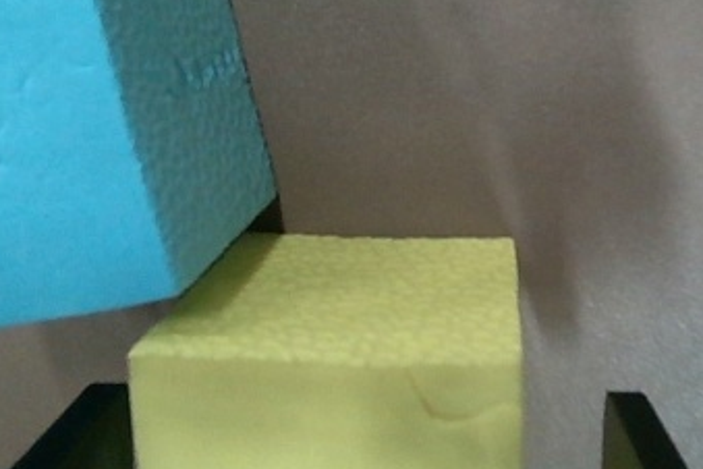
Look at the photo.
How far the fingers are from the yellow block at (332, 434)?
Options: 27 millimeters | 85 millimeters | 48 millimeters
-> 48 millimeters
